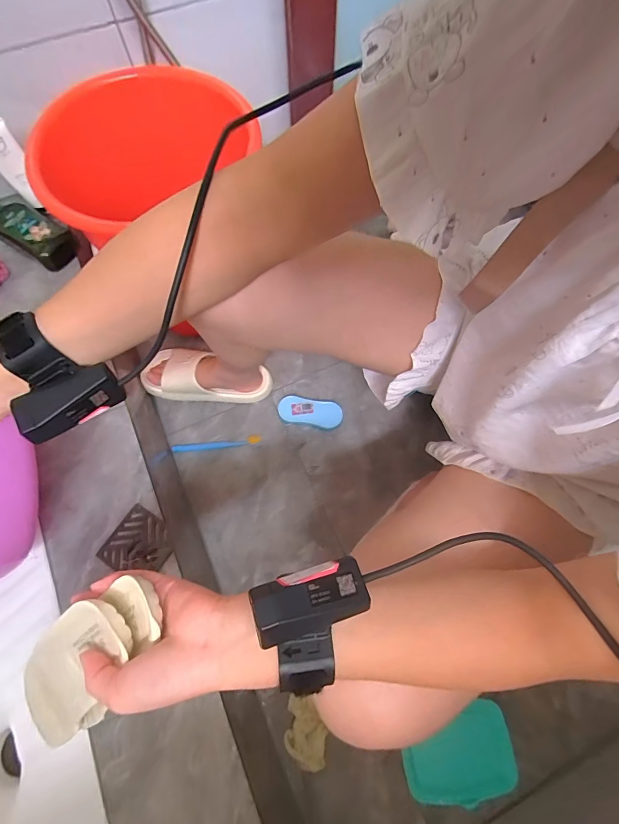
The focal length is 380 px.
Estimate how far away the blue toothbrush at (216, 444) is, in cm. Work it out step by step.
Edges: (171, 451), (261, 439)
Actual size across the line of sight ≈ 18.4 cm
Size in pixels = sqrt((261 - 171)^2 + (451 - 439)^2) = 91 px
Depth = focal length * actual size / size in pixels = 380 * 18.4 / 91 = 76.8 cm
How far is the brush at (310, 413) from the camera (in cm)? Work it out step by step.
Edges: (277, 407), (342, 418)
Actual size across the line of sight ≈ 13.6 cm
Size in pixels = sqrt((342 - 277)^2 + (418 - 407)^2) = 66 px
Depth = focal length * actual size / size in pixels = 380 * 13.6 / 66 = 78.3 cm
